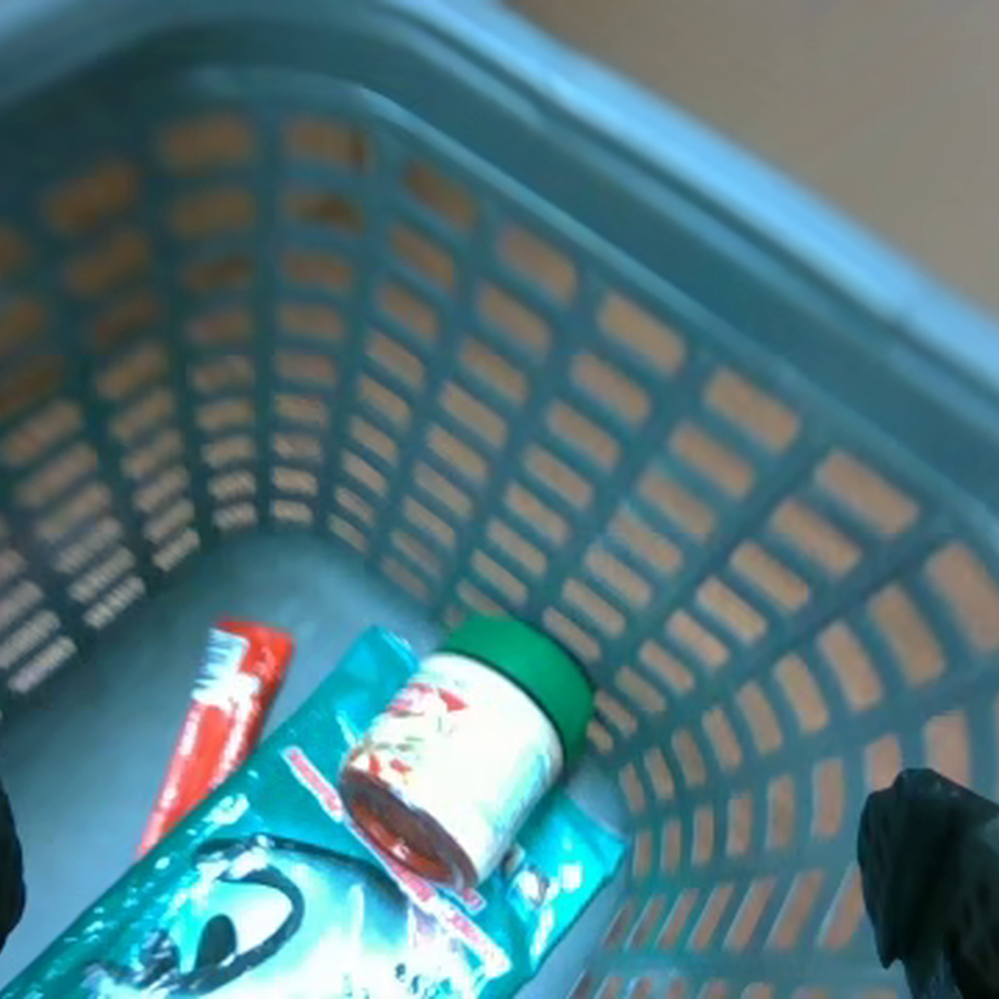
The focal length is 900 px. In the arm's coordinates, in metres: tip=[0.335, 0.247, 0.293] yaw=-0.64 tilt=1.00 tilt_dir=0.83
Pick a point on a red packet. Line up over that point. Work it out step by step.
Red packet: pixel (245, 647)
Where the gripper would land: (330, 968)
Error right in the image ≈ -0.045 m
Error up in the image ≈ 0.120 m
Image right, in the arm's axes = (cos(yaw), sin(yaw)) = (cos(-0.64), sin(-0.64)) = (0.802, -0.597)
Image up, in the arm's axes = (-sin(yaw), cos(yaw)) = (0.597, 0.802)
Move = error right × image right + error up × image up = -0.045 × (0.802, -0.597) + 0.120 × (0.597, 0.802) = (0.036, 0.123) m
Target = tip + move = (0.335, 0.247) + (0.036, 0.123) = (0.371, 0.370) m
Distance to move = √(0.036² + 0.123²) = 0.128 m
Already lined up (within 0.02 m)? 0.128 ≥ 0.02, so no
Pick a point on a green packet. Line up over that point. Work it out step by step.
Green packet: pixel (265, 906)
Where the gripper would land: (330, 968)
Error right in the image ≈ -0.025 m
Error up in the image ≈ 0.020 m
Image right, in the arm's axes = (cos(yaw), sin(yaw)) = (cos(-0.64), sin(-0.64)) = (0.802, -0.597)
Image up, in the arm's axes = (-sin(yaw), cos(yaw)) = (0.597, 0.802)
Move = error right × image right + error up × image up = -0.025 × (0.802, -0.597) + 0.020 × (0.597, 0.802) = (-0.008, 0.031) m
Target = tip + move = (0.335, 0.247) + (-0.008, 0.031) = (0.327, 0.278) m
Distance to move = √((-0.008)² + 0.031²) = 0.032 m
Already lined up (within 0.02 m)? 0.032 ≥ 0.02, so no
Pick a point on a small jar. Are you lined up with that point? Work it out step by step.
Small jar: pixel (467, 747)
Where the gripper would land: (330, 968)
Error right in the image ≈ 0.039 m
Error up in the image ≈ 0.068 m
Image right, in the arm's axes = (cos(yaw), sin(yaw)) = (cos(-0.64), sin(-0.64)) = (0.802, -0.597)
Image up, in the arm's axes = (-sin(yaw), cos(yaw)) = (0.597, 0.802)
Move = error right × image right + error up × image up = 0.039 × (0.802, -0.597) + 0.068 × (0.597, 0.802) = (0.072, 0.031) m
Target = tip + move = (0.335, 0.247) + (0.072, 0.031) = (0.407, 0.278) m
Distance to move = √(0.072² + 0.031²) = 0.078 m
Lined up (within 0.02 m)? 0.078 ≥ 0.02, so no
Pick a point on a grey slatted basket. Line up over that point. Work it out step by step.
Grey slatted basket: pixel (190, 276)
Where the gripper would land: (330, 968)
Error right in the image ≈ -0.062 m
Error up in the image ≈ 0.172 m
Image right, in the arm's axes = (cos(yaw), sin(yaw)) = (cos(-0.64), sin(-0.64)) = (0.802, -0.597)
Image up, in the arm's axes = (-sin(yaw), cos(yaw)) = (0.597, 0.802)
Move = error right × image right + error up × image up = -0.062 × (0.802, -0.597) + 0.172 × (0.597, 0.802) = (0.053, 0.175) m
Target = tip + move = (0.335, 0.247) + (0.053, 0.175) = (0.388, 0.422) m
Distance to move = √(0.053² + 0.175²) = 0.183 m
Already lined up (within 0.02 m)? 0.183 ≥ 0.02, so no
